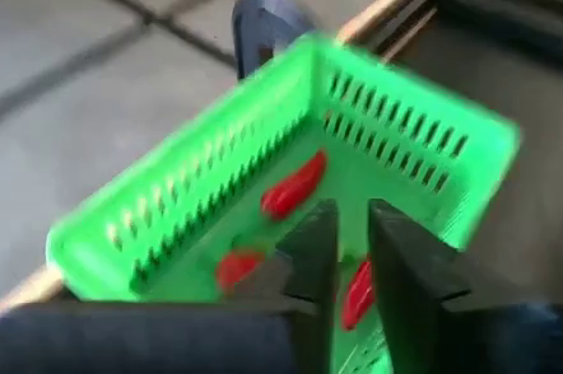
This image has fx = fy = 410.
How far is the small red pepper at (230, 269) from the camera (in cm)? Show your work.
True span ~ 1.9 cm
Edges: (218, 282), (251, 251)
Span in the image = sqrt((251 - 218)**2 + (282 - 251)**2) = 45 px
Depth = focal length * true span / span in the image = 410 * 1.9 / 45 = 17.3 cm
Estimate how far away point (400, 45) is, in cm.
30.9
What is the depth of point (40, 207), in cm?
116.8
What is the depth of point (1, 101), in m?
1.426
